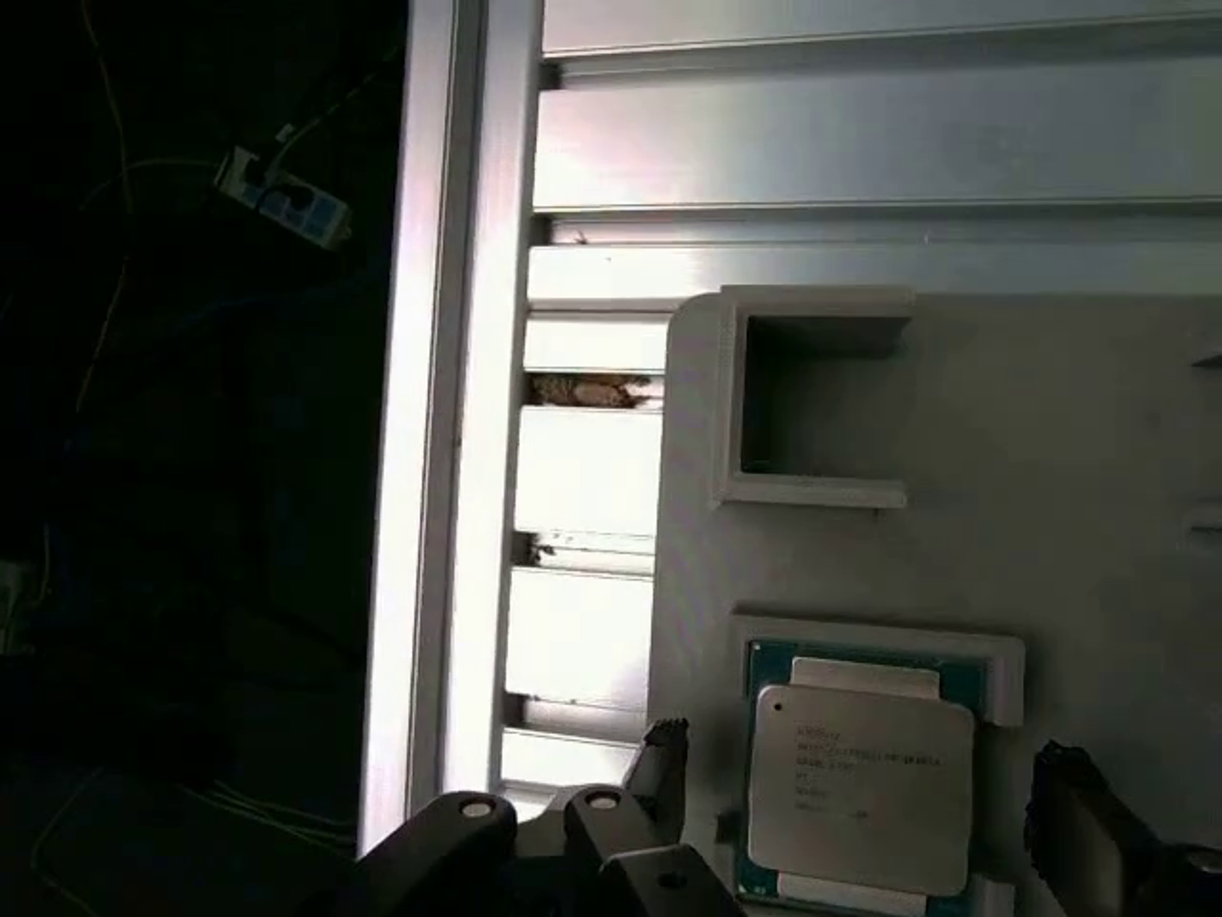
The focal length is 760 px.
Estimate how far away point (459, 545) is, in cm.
18.6
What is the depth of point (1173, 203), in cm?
15.4
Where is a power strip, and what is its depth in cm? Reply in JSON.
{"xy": [325, 218], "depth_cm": 101.9}
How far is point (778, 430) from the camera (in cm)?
16.6
